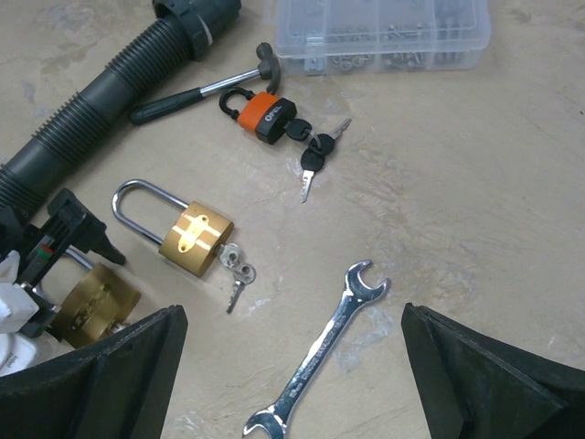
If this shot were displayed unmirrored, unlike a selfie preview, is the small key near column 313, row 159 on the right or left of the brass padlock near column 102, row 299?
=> Right.
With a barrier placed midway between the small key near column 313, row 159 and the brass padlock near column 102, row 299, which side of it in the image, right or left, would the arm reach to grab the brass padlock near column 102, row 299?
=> Left.
